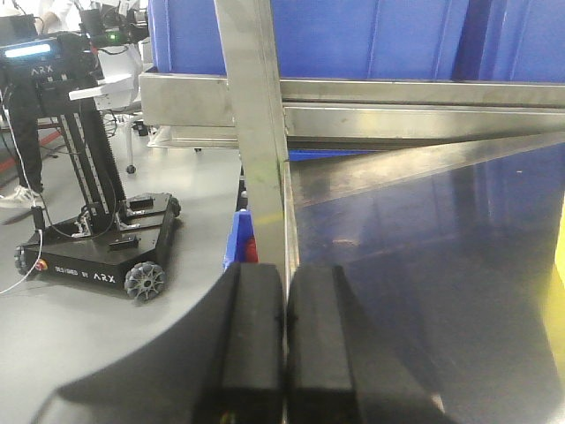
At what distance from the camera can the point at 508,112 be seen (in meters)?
0.588

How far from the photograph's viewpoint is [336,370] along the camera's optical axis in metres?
0.072

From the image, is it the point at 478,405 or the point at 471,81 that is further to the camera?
the point at 471,81

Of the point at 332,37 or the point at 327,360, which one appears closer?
the point at 327,360

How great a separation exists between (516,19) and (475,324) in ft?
1.640

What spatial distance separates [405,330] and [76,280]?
5.312 feet

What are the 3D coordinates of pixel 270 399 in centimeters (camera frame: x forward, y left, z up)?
(7.2, 0.0, -3.4)

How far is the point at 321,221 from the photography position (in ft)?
1.394

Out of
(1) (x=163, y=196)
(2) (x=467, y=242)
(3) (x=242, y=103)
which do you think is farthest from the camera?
(1) (x=163, y=196)

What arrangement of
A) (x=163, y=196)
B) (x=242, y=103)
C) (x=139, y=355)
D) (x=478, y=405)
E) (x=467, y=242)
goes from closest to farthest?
(x=139, y=355) → (x=478, y=405) → (x=467, y=242) → (x=242, y=103) → (x=163, y=196)

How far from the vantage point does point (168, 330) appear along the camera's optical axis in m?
0.082

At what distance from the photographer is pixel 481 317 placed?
0.962 ft

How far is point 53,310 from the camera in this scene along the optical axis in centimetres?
154.4

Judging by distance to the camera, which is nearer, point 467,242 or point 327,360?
point 327,360

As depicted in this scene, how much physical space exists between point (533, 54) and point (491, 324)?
0.497 m

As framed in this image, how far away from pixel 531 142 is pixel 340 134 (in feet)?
0.824

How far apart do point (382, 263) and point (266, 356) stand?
29.0 centimetres

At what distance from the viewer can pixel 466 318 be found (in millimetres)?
293

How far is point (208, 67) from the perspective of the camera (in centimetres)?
63.5

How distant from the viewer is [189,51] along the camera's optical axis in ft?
2.061

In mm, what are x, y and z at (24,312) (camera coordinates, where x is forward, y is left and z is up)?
(1547, 877, -424)

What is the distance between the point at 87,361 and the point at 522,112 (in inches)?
51.93

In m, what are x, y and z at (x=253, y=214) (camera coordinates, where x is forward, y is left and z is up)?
(0.619, 0.027, -0.032)
